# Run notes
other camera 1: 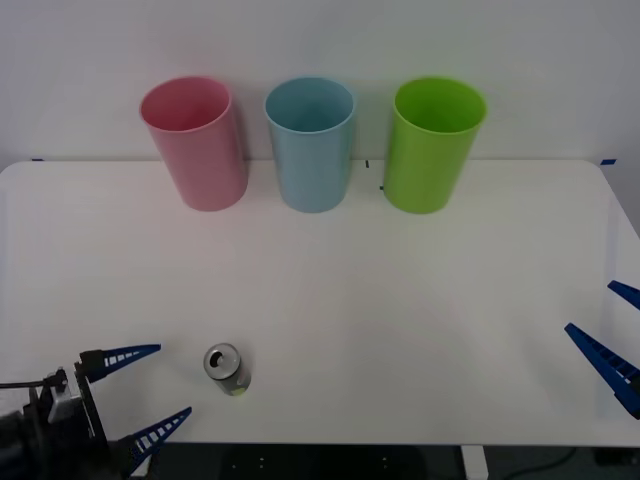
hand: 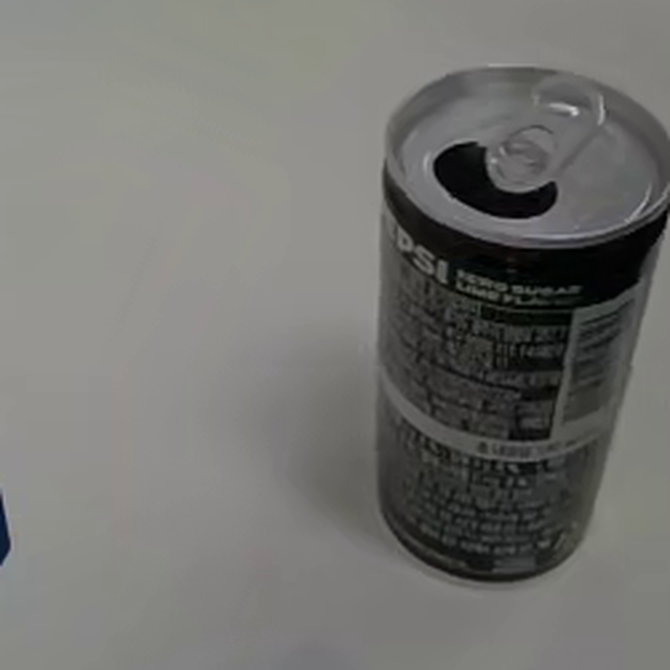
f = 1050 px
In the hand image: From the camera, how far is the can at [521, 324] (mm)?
178 millimeters
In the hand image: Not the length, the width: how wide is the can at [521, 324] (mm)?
49 millimeters
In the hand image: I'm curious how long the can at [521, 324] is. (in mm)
113 millimeters
